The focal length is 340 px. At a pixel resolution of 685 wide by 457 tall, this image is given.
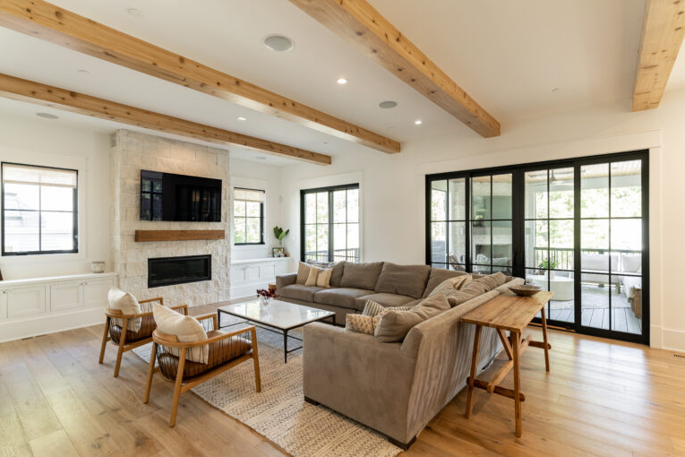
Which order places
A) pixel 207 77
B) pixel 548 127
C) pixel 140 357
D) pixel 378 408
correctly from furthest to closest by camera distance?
1. pixel 548 127
2. pixel 140 357
3. pixel 207 77
4. pixel 378 408

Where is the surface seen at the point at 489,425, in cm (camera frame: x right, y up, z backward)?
(104, -139, -238)

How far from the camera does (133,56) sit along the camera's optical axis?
261cm

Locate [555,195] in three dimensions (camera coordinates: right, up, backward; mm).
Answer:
(2890, 443, -4546)

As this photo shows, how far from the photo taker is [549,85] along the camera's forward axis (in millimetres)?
3621

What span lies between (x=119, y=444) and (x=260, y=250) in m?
5.56

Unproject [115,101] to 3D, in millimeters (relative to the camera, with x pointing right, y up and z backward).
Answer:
(-2678, 1498, -3975)

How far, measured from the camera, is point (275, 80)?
342 centimetres

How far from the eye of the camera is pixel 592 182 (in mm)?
4300

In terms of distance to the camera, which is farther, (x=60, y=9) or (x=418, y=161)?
(x=418, y=161)

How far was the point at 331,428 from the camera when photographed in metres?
2.32

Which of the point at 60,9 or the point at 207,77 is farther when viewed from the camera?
the point at 207,77

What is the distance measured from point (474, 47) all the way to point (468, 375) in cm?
276

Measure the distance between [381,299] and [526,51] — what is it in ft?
10.2

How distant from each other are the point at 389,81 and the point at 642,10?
1948 millimetres

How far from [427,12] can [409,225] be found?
12.6 feet

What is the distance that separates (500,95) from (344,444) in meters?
3.85

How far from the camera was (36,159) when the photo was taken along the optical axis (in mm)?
4733

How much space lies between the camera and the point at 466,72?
3.27 metres

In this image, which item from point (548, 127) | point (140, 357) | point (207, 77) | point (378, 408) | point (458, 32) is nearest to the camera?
point (378, 408)

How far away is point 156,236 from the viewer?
5.41 m

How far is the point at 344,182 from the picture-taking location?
6.80 meters

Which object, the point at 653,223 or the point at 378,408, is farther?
the point at 653,223
